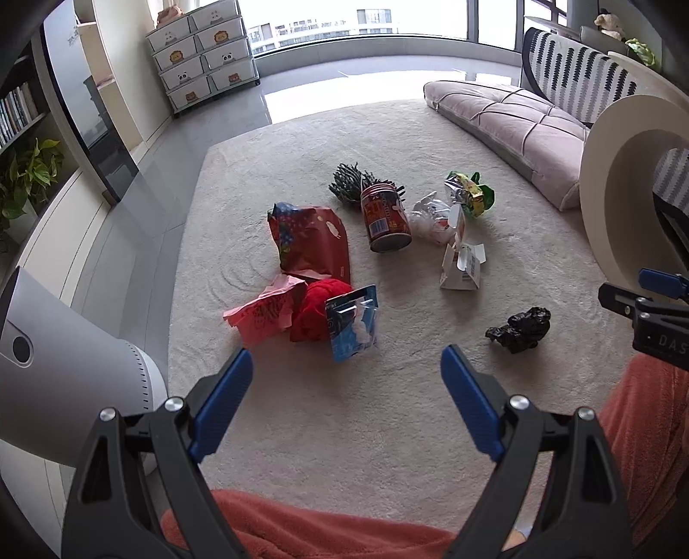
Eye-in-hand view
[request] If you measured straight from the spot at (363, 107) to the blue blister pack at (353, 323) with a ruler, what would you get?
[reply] 80.7 centimetres
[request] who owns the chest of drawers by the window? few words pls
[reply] Can't tell from the photo.
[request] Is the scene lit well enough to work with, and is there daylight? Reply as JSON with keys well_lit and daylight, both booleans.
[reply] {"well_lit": true, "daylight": true}
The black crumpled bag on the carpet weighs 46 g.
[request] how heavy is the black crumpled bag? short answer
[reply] 46 g
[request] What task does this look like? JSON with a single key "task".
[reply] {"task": "picking up litter and empty packaging from a carpet, probably to throw away"}
